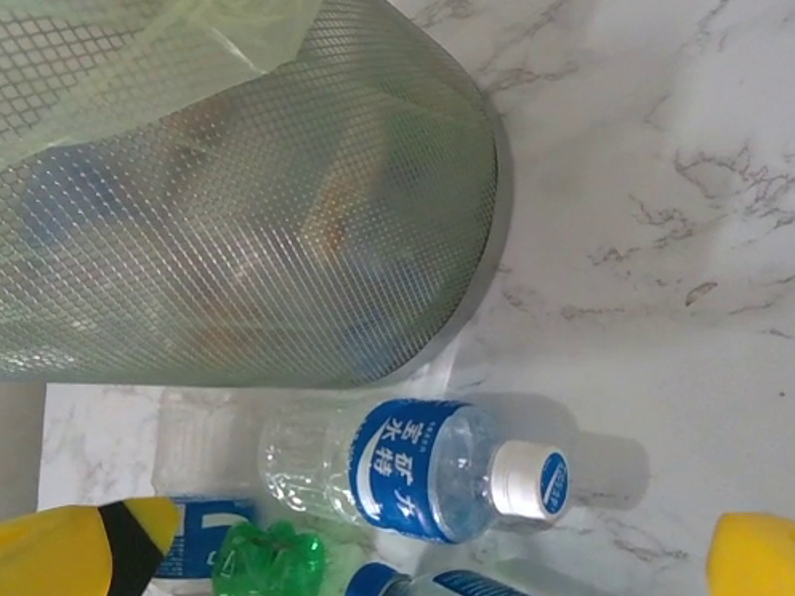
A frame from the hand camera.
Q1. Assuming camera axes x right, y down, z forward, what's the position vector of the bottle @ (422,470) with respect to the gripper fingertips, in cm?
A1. (0.7, 3.5, 16.9)

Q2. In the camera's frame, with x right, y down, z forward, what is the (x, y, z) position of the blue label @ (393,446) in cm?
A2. (-0.5, 6.4, 27.4)

